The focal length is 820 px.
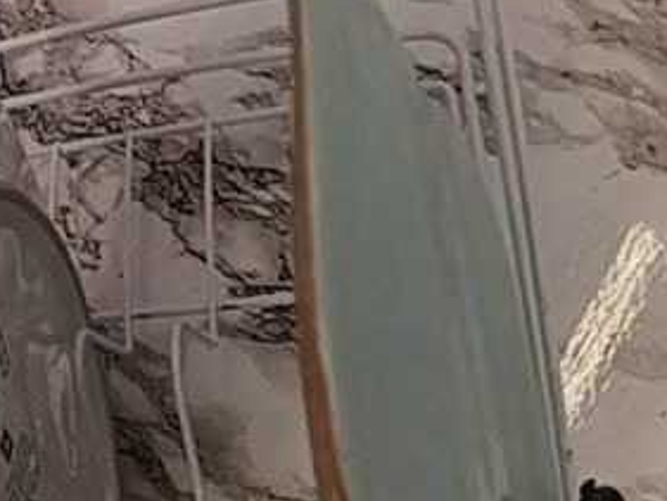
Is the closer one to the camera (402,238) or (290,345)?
(402,238)

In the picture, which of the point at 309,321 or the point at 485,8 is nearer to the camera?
the point at 309,321

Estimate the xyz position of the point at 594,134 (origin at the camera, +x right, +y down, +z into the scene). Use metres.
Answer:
(0.087, -0.038, 0.262)

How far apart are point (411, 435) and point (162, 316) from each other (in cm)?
22.6

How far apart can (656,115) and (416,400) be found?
0.223 m

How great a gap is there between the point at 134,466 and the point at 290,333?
0.240ft

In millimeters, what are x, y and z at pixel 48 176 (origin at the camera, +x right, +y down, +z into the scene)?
(-111, -25, 306)

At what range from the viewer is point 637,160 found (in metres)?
0.257

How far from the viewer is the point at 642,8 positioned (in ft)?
0.879

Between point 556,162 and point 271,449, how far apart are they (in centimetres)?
13.3

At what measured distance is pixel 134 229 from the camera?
292 mm

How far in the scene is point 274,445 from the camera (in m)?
0.264

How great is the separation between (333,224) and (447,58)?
228mm

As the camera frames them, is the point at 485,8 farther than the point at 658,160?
Yes

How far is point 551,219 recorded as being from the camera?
26.0cm

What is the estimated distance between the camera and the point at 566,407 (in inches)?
9.66

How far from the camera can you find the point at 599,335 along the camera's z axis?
0.813 ft

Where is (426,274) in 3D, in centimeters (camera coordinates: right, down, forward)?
(0.8, 0.2, 7.5)

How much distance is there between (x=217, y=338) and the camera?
275 millimetres

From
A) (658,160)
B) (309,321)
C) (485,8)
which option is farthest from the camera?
(485,8)

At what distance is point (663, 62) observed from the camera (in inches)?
10.30

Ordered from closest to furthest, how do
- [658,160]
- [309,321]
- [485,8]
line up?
1. [309,321]
2. [658,160]
3. [485,8]

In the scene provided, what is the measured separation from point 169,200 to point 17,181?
0.117 metres
